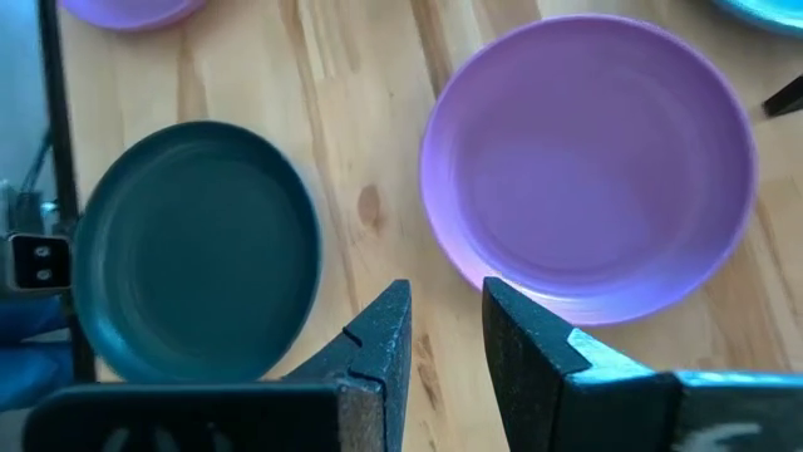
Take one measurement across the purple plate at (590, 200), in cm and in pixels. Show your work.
Real span: about 19.7 cm
Edge pixels: (434, 105), (746, 225)
Apparent span = sqrt((746 - 434)^2 + (225 - 105)^2) = 334 px
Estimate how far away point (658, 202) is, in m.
0.264
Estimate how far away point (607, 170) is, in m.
0.272
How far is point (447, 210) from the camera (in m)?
0.273
